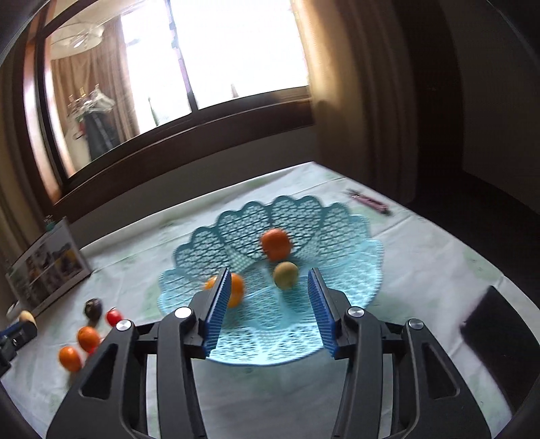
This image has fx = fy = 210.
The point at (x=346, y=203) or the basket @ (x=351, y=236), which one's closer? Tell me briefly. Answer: The nearer one is the basket @ (x=351, y=236).
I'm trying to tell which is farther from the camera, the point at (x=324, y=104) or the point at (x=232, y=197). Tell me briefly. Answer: the point at (x=324, y=104)
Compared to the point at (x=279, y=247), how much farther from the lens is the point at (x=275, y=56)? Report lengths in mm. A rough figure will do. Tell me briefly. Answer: Roughly 462 millimetres farther from the camera.
